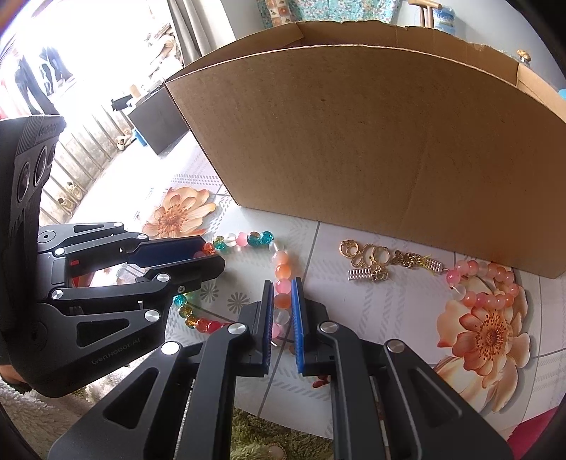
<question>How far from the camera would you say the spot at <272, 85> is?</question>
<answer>Around 0.069 m</answer>
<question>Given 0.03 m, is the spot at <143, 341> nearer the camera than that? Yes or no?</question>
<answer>No</answer>
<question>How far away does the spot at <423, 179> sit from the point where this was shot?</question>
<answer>Around 0.078 m</answer>
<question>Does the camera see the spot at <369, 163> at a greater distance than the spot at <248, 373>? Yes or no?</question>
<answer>Yes</answer>
